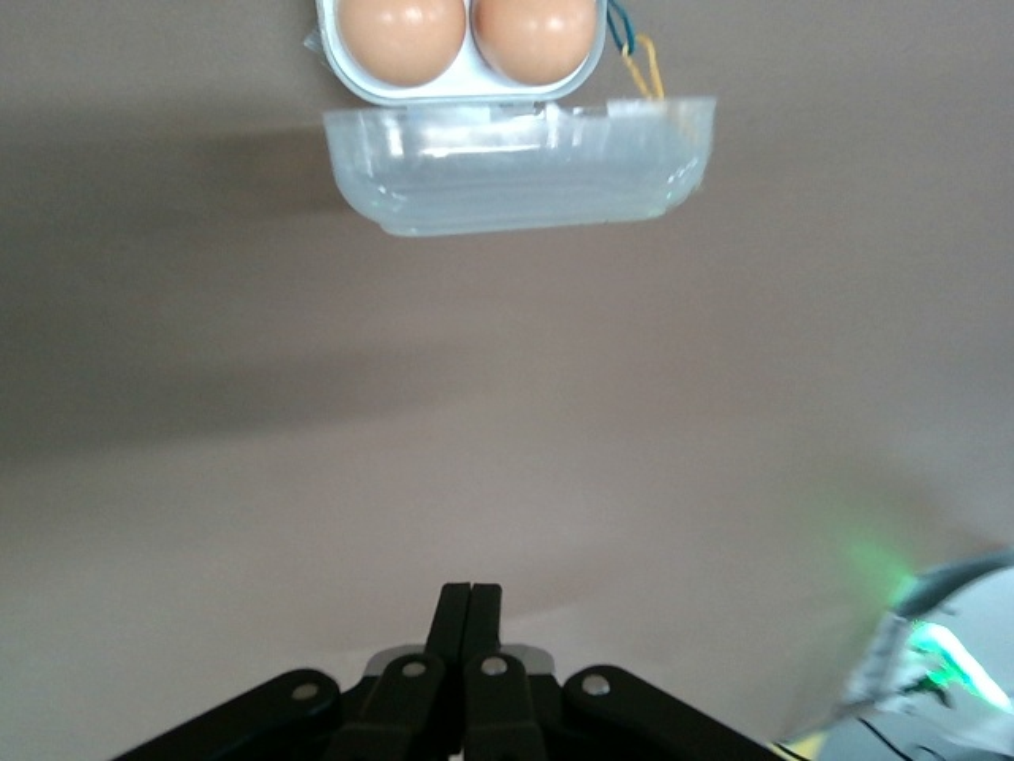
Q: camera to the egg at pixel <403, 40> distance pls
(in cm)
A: Its depth is about 19.3 cm.
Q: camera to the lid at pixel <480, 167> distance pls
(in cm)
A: Its depth is about 14.4 cm.
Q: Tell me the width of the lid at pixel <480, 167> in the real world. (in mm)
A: I'd put it at 28 mm.
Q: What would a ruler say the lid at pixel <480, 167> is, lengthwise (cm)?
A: It comes to about 9.6 cm.
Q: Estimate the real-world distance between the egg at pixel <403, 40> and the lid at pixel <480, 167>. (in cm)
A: Around 8.1 cm, point to point.
